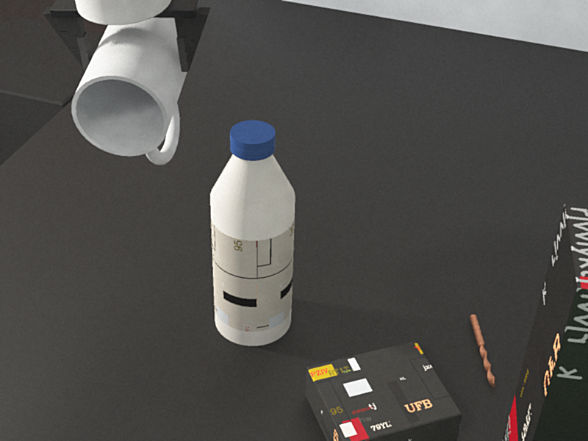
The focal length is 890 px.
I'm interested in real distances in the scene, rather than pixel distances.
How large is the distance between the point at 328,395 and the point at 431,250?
0.712 feet

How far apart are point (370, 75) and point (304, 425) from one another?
0.511 metres

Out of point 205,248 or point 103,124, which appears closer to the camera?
point 103,124

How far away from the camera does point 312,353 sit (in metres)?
0.668

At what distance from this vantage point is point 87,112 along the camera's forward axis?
25.09 inches

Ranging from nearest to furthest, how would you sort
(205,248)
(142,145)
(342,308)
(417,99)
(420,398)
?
(420,398) → (142,145) → (342,308) → (205,248) → (417,99)

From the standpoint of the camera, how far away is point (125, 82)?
0.692 meters

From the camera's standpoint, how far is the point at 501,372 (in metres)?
0.658

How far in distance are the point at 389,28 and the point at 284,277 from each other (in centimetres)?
56.0

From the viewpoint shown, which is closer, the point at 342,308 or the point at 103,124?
the point at 103,124

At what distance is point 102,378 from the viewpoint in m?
0.644

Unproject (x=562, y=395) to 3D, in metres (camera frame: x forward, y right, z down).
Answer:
(0.473, 0.142, 0.093)

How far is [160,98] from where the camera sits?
60.4cm

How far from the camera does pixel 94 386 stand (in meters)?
0.637

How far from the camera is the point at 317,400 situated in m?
0.608

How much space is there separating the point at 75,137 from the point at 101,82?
243 millimetres

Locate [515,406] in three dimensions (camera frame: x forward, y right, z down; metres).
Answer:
(0.566, 0.140, 0.118)
